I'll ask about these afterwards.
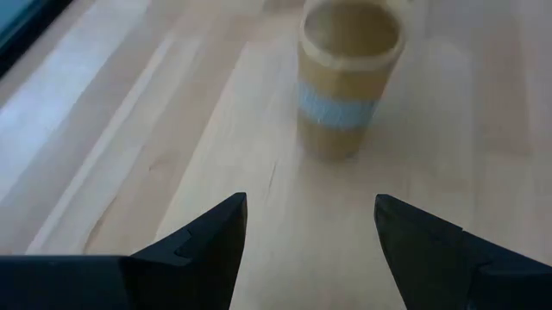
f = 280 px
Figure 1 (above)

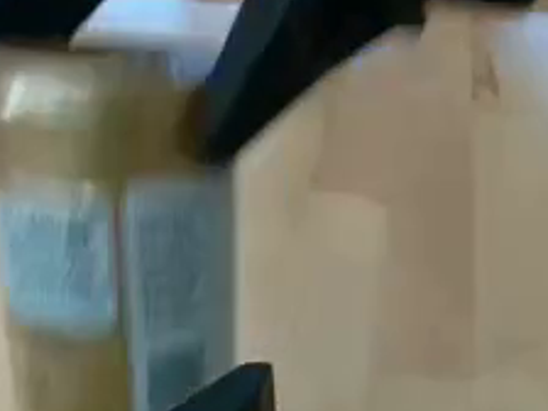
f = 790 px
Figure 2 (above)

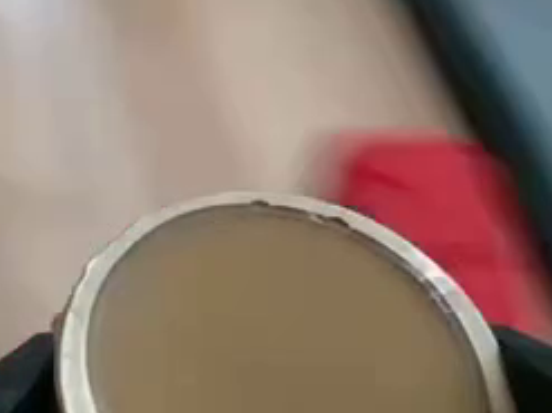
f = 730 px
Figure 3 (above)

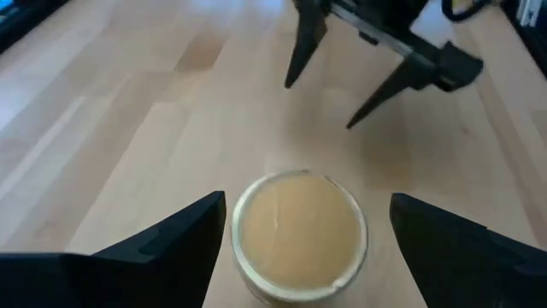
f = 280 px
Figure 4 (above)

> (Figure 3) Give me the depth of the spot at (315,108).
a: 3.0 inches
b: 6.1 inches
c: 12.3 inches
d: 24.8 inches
c
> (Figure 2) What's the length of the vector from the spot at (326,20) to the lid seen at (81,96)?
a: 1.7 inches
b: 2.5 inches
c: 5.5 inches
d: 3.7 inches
b
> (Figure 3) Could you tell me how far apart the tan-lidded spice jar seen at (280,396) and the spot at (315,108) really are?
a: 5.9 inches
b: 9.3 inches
b
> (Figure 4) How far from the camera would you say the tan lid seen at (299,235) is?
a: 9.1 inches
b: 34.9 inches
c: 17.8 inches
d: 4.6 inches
d
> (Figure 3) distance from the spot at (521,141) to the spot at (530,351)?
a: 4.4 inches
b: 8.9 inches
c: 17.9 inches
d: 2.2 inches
b
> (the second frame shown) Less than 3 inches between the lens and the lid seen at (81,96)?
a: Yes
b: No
b
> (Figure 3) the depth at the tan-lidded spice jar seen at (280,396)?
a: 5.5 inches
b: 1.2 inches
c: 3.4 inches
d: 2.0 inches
c
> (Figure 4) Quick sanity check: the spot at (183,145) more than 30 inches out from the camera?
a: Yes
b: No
b
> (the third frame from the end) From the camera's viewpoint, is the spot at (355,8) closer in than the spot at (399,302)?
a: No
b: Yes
b
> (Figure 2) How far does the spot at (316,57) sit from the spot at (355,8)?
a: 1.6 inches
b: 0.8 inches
b
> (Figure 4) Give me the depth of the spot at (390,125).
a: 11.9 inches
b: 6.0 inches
a
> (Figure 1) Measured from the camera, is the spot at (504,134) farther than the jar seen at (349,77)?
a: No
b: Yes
b
